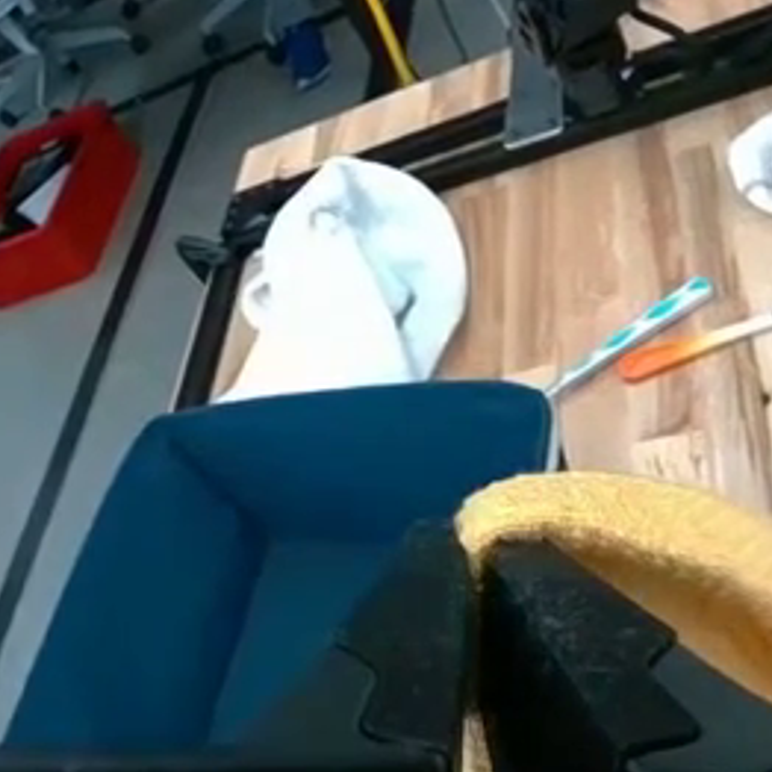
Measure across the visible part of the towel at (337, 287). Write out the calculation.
Actual size ≈ 16.5 cm
Opposite edges: (257, 273), (463, 311)
Size in the image = √((463 − 257)² + (311 − 273)²) = 209 px
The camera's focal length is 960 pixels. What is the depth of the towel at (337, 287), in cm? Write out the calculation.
Depth = focal length × actual size / size in the image = 960 × 16.5 / 209 = 75.8 cm
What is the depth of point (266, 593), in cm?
65.7
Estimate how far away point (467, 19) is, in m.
2.380
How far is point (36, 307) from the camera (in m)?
2.648
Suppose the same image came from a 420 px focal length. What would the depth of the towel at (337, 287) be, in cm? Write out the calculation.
Depth = focal length × actual size / size in the image = 420 × 16.5 / 209 = 33.2 cm
